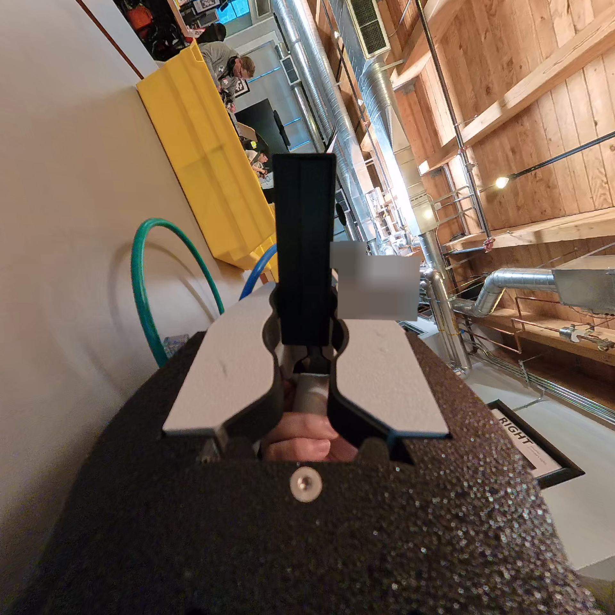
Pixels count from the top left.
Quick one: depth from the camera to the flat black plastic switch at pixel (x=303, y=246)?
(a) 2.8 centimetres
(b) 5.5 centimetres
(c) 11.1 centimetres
(c)
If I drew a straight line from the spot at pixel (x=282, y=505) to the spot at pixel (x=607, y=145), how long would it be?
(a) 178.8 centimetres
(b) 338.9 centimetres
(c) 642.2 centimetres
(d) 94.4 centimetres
(b)
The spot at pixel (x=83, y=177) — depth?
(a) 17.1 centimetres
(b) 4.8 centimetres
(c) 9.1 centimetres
(a)
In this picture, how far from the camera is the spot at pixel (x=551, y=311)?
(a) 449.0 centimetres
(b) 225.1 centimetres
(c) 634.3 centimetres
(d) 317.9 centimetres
(d)
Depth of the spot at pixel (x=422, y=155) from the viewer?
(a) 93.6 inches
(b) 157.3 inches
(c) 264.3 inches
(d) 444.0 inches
(b)
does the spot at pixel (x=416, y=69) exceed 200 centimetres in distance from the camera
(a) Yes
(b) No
(a)
